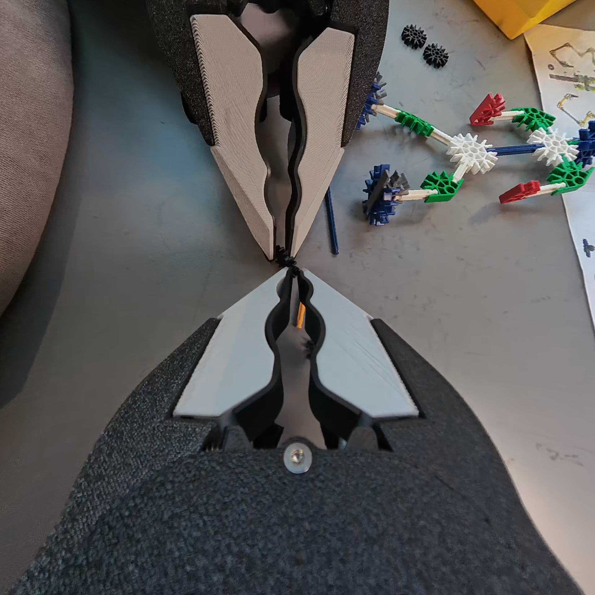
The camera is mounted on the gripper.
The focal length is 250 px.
How far off is the spot at pixel (123,44) from whoever took this picture? -> 18.3cm
What's the distance from my viewpoint to the spot at pixel (310,23)? -> 10.5cm
Along the viewing direction, how far away is the spot at pixel (8,153)? -> 12.3cm
what is distance of the spot at pixel (540,314) to the camera -> 19.1cm
what is distance between the spot at pixel (509,283) and the spot at pixel (229,453) -> 23.0cm
How much greater is the camera distance to the spot at pixel (509,283) than to the spot at pixel (510,467)? -> 2.8cm
From the camera, how far is the spot at pixel (229,453)? -> 5.2cm
What is the direct line distance between the spot at pixel (540,314) and the spot at pixel (8,153)? -> 34.6cm
